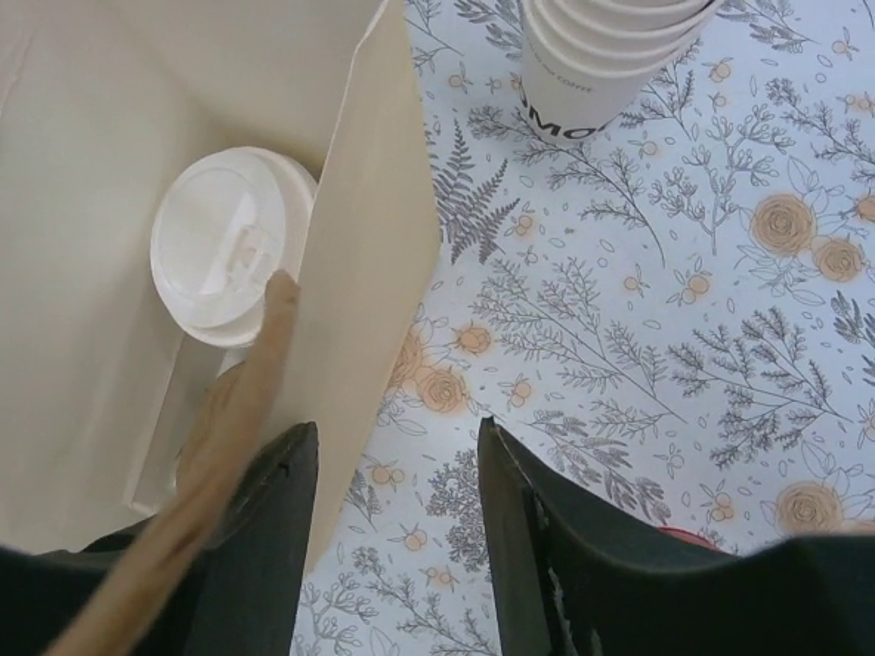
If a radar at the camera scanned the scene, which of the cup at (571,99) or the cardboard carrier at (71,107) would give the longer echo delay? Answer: the cup
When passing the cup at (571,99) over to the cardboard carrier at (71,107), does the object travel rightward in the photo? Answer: no
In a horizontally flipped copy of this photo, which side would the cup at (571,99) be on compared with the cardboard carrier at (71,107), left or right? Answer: left
